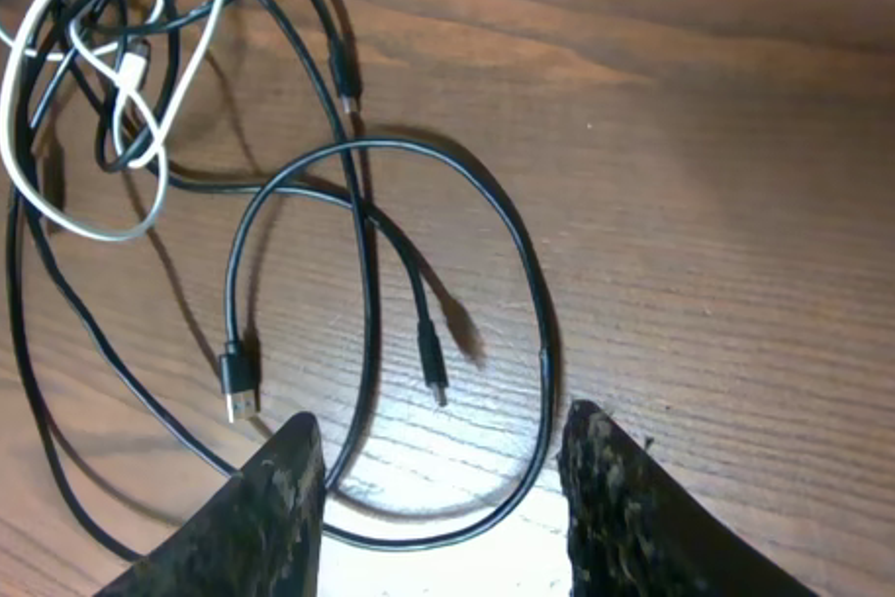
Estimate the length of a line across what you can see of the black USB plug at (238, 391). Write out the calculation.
Real size ≈ 3.5 cm
Opposite edges: (238, 343), (238, 419)
Apparent size = 419 − 343 = 76 px
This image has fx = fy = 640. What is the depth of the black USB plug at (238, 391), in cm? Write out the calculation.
Distance = focal length × real size ÷ apparent size = 640 × 3.5 ÷ 76 = 29.5 cm
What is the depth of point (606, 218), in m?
0.244
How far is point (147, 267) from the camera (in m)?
0.308
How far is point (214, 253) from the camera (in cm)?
29.7
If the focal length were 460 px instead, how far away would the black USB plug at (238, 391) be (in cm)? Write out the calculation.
Distance = focal length × real size ÷ apparent size = 460 × 3.5 ÷ 76 = 21.2 cm
